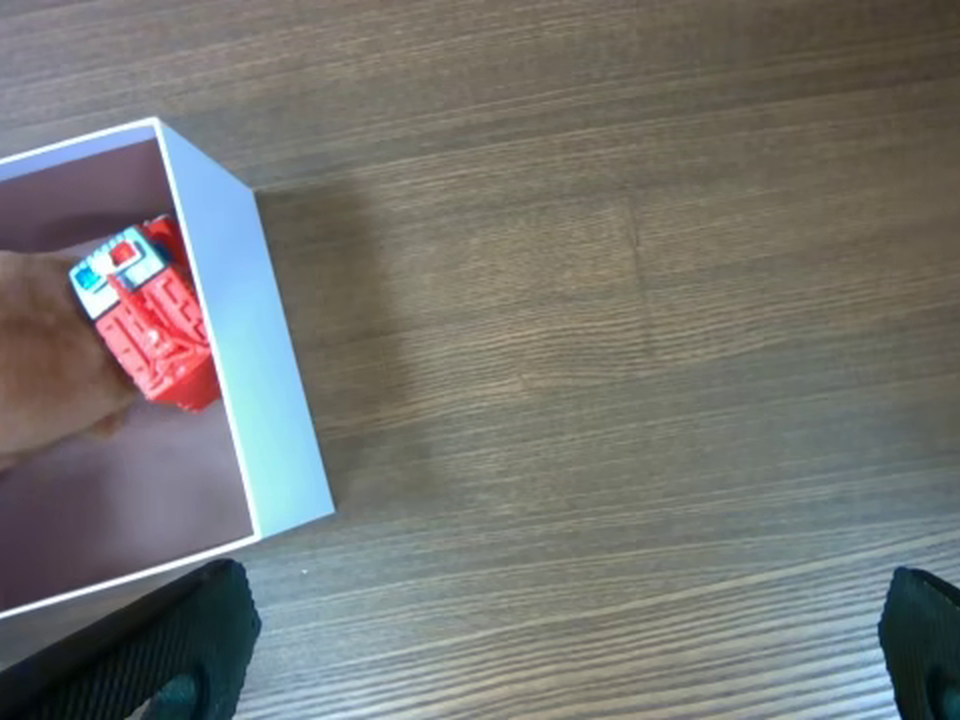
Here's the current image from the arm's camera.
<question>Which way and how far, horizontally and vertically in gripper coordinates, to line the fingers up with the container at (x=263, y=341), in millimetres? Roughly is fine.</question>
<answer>left by 155, down by 57</answer>
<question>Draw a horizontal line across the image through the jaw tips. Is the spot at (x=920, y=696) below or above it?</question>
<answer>below</answer>
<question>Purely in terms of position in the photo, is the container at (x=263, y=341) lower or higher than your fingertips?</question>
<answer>higher</answer>
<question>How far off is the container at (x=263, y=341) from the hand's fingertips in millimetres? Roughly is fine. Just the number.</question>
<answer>283</answer>
